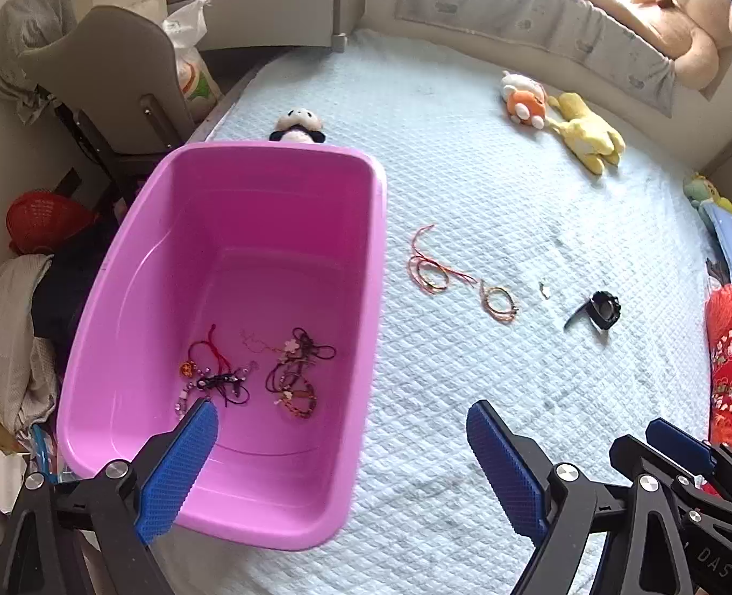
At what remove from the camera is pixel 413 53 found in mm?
830

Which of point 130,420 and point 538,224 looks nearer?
point 130,420

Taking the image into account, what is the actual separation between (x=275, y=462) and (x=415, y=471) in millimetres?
173

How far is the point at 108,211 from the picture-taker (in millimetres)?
1008

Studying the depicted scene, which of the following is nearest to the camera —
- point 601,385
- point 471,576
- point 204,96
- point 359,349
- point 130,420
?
point 359,349

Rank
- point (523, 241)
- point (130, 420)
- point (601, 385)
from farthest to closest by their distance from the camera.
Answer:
point (523, 241)
point (601, 385)
point (130, 420)

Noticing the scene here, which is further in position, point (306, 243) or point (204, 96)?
point (204, 96)

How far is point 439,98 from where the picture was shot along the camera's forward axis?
71.2 centimetres

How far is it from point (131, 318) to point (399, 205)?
0.43 m

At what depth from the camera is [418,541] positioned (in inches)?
12.79

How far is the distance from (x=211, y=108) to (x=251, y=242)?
541 millimetres

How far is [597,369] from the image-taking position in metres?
0.45

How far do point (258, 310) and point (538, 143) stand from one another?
75.9 centimetres

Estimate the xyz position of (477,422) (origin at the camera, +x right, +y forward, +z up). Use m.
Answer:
(0.040, 0.106, -0.043)

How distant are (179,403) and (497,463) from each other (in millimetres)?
401

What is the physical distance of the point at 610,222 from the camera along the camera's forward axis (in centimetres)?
61.2

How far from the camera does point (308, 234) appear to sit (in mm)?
429

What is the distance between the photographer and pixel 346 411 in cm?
21.3

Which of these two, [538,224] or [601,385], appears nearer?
[601,385]

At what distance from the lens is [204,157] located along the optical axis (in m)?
0.32

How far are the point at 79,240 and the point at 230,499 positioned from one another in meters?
0.81

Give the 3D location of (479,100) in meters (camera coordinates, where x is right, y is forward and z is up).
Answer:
(0.313, 0.739, 0.528)

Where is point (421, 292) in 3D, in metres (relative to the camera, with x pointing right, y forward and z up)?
(0.081, 0.471, 0.008)
